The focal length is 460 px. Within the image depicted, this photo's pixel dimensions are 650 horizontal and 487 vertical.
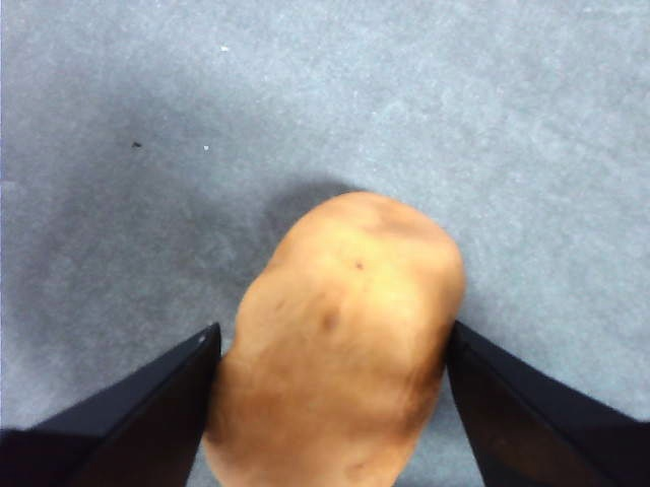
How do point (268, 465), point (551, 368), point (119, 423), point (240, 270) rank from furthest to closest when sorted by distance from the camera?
1. point (240, 270)
2. point (551, 368)
3. point (268, 465)
4. point (119, 423)

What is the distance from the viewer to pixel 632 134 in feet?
0.534

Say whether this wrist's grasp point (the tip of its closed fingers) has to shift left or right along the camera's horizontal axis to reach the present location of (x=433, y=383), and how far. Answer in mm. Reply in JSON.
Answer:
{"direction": "right", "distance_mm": 25}

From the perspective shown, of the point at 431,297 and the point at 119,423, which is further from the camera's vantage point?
the point at 431,297

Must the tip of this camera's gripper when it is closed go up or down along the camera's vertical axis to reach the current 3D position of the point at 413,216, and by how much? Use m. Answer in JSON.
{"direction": "up", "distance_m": 0.035}

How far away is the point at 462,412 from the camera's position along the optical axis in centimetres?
11.6

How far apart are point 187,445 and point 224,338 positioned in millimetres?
70

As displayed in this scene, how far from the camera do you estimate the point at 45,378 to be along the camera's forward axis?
0.184 meters

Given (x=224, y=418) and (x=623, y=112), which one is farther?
(x=623, y=112)

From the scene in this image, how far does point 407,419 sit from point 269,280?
4.7 cm

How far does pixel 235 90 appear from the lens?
7.40 inches

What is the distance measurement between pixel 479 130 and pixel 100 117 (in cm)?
15.5

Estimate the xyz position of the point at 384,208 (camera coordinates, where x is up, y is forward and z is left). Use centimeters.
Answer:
(1.0, 13.3, -1.5)

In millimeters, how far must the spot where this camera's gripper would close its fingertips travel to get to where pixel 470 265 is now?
62

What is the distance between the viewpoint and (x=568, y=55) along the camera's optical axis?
0.170 meters

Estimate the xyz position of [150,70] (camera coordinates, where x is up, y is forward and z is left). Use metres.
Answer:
(0.073, 0.195, 0.077)

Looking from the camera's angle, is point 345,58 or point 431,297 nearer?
point 431,297

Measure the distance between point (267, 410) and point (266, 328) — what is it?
0.060ft

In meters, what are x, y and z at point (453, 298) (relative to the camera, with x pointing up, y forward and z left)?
(-0.015, 0.124, -0.032)

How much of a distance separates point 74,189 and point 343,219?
0.434ft

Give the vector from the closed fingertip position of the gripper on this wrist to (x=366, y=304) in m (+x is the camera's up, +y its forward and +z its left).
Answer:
(0.013, -0.026, -0.008)

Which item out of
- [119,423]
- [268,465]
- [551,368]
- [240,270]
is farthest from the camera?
[240,270]

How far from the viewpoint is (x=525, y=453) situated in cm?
8.8

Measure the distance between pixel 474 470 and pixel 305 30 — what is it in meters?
0.176

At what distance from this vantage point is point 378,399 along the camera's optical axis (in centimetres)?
10.3

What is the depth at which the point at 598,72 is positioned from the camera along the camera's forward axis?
0.549 ft

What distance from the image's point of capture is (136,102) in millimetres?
194
